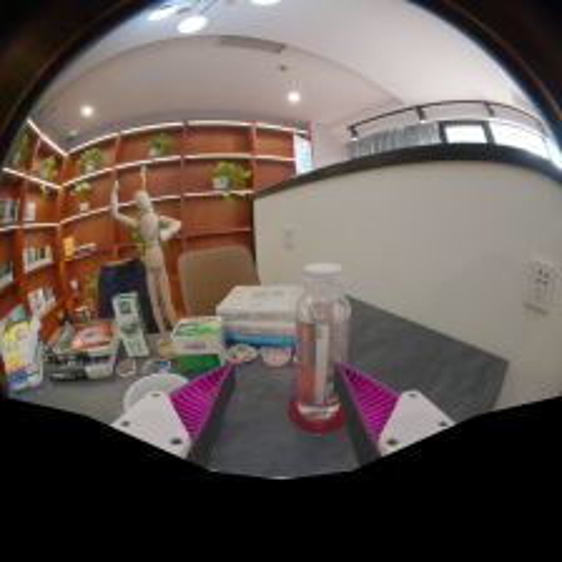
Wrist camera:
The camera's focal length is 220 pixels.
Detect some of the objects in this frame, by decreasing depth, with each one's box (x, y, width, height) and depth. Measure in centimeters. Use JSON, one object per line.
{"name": "green potted plant", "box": [213, 161, 38, 47], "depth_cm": 208.0}
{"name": "green potted plant", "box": [130, 211, 38, 42], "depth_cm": 178.1}
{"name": "green potted plant", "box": [146, 133, 25, 25], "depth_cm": 167.1}
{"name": "brown chair", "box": [178, 246, 83, 70], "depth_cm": 98.3}
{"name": "white book", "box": [216, 286, 88, 35], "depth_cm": 45.0}
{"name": "white book", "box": [223, 321, 73, 15], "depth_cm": 42.2}
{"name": "round sticker", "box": [226, 344, 32, 20], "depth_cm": 40.3}
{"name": "round sticker", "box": [261, 346, 30, 20], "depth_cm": 39.2}
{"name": "green and white box", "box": [113, 291, 38, 65], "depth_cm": 34.2}
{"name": "wooden mannequin figure", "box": [110, 166, 71, 193], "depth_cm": 33.4}
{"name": "green and white box", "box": [171, 316, 55, 55], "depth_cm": 32.8}
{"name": "red round coaster", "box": [289, 396, 57, 36], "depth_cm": 23.4}
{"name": "clear plastic bottle", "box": [296, 263, 55, 161], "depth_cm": 20.0}
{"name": "white bowl", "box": [123, 374, 65, 37], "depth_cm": 19.0}

